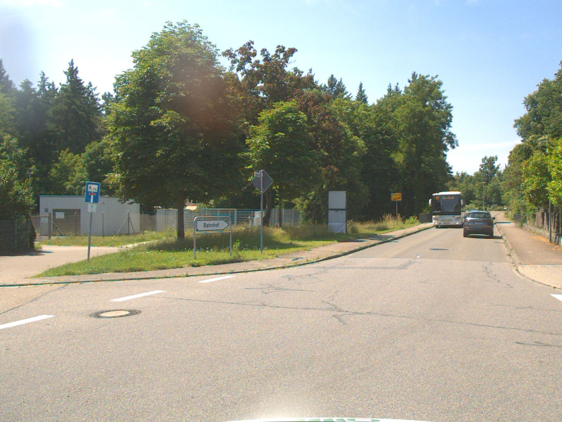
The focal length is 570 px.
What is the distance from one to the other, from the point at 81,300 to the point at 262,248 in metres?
12.6

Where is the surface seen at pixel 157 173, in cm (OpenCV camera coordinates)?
(-573, -169, 2673)

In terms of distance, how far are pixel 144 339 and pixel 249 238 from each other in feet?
56.9

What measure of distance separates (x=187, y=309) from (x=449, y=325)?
13.2 ft

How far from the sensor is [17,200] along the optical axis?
28147 millimetres

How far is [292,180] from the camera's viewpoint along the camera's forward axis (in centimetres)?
2898

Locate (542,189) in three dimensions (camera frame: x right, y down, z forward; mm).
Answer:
(12262, -952, 26140)

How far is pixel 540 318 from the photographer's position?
8.20 m

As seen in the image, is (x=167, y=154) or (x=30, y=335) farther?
(x=167, y=154)

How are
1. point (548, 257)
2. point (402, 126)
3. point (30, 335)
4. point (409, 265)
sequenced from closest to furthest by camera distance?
point (30, 335), point (409, 265), point (548, 257), point (402, 126)

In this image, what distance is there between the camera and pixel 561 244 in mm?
24280

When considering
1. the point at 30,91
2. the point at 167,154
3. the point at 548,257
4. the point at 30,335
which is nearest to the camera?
the point at 30,335

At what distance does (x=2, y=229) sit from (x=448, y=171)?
58697mm

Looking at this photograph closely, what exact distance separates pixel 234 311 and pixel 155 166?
622 inches

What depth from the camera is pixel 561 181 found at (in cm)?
2041

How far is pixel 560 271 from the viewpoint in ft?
48.0

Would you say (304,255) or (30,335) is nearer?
(30,335)

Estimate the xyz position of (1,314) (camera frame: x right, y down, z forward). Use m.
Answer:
(-4.33, 1.53, 9.00)

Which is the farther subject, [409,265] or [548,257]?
[548,257]

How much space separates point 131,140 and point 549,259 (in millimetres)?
18984

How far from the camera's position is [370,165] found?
70678 millimetres

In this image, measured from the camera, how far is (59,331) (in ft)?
24.8

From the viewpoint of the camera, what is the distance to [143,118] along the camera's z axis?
2426 centimetres
